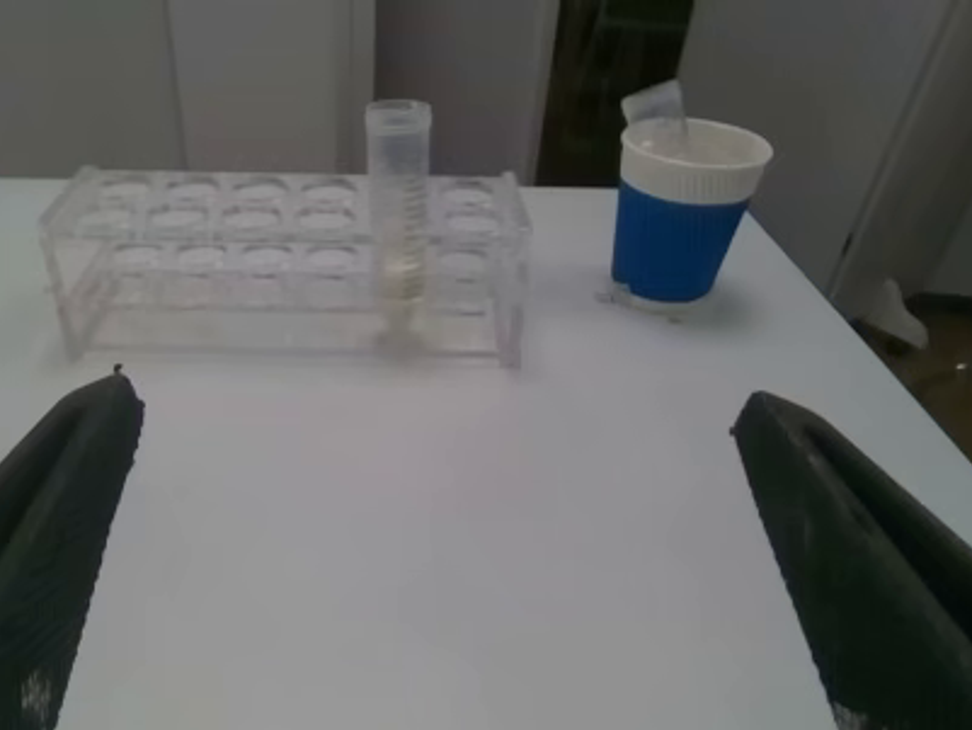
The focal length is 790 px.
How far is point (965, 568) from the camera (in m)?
0.08
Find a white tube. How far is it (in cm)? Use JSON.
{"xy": [398, 217], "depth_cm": 37.9}
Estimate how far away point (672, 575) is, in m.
0.30
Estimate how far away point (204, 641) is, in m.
0.28
